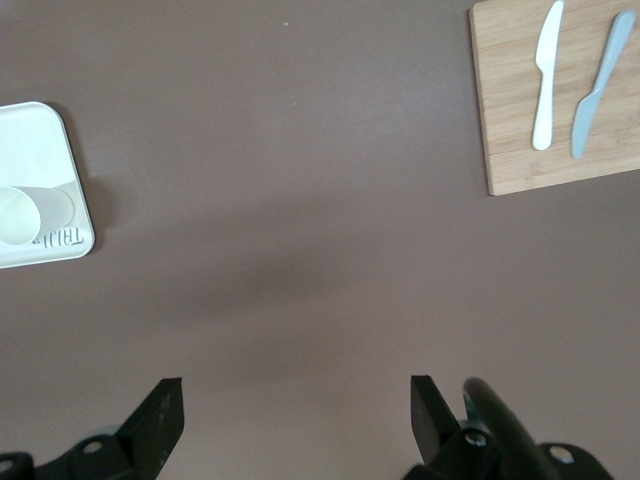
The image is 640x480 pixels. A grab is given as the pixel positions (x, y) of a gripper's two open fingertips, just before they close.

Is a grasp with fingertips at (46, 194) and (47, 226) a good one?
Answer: No

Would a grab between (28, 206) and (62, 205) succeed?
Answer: Yes

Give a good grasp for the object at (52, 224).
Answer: [[39, 179], [53, 240]]

